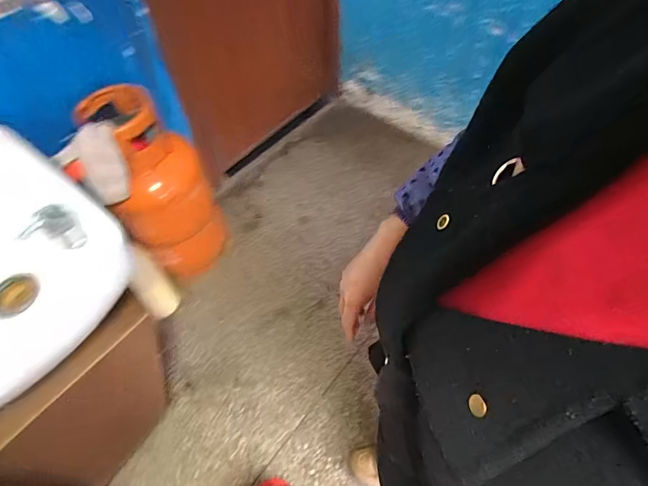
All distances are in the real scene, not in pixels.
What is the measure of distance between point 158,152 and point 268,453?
916mm

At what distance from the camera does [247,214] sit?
5.295 feet

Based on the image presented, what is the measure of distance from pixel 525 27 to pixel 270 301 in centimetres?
136.6

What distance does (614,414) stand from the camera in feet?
0.466

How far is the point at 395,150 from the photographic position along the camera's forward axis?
182.4 centimetres

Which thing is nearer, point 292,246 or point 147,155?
point 147,155

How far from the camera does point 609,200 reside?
18.2 cm

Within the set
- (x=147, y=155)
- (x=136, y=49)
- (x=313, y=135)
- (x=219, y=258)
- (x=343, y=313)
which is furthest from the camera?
(x=313, y=135)

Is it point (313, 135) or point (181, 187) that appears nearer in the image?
point (181, 187)

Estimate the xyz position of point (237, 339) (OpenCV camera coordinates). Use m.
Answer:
(-0.297, 0.330, 1.352)

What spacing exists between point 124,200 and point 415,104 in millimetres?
1320

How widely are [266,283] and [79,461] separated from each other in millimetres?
740

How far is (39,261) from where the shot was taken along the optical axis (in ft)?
2.918

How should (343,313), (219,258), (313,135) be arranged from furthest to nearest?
(313,135), (219,258), (343,313)

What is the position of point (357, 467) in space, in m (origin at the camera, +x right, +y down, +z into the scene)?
(0.095, 0.641, 1.126)

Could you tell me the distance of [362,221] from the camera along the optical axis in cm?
160.9

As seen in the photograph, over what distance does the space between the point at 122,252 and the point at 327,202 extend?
40.03 inches

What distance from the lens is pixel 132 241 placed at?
116.2cm

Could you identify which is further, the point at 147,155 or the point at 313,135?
the point at 313,135

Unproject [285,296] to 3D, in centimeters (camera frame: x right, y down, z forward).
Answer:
(-14.0, 19.6, 143.4)

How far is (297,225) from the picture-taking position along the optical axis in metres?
1.609

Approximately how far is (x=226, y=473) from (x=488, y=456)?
115.2 cm

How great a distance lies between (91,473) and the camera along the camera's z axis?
1.053 m
